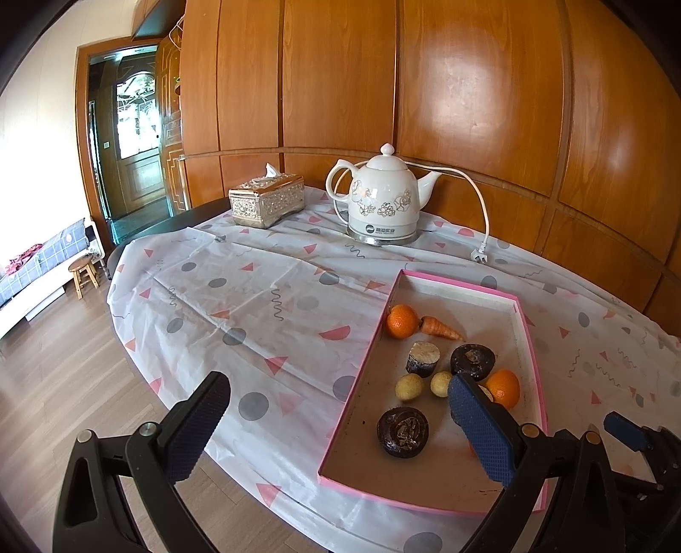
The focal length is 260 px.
What's the z-distance of the white floral kettle located at x=383, y=200 from the camera?
Options: 166.4 cm | 87.2 cm | 45.6 cm | 317.8 cm
45.6 cm

distance from camera to the point at x=383, y=519?
Options: 49.3 cm | 8.1 cm | 14.7 cm | 26.9 cm
14.7 cm

I want to know how far the patterned tissue box located at x=267, y=205 is from the camera.
Options: 56.2 cm | 39.7 cm
56.2 cm

Compute the depth of the pink-rimmed tray located at x=370, y=353 in camera coordinates.
Options: 12.5 cm | 25.5 cm | 52.0 cm
25.5 cm

At what distance from the camera does the point at x=381, y=295 appear?
Options: 7.9 cm | 17.2 cm | 37.3 cm
37.3 cm

how far away is the patterned tissue box located at x=267, y=205 from the point at x=531, y=165
Options: 59.5 cm | 29.9 cm | 15.0 cm | 118.5 cm
59.5 cm

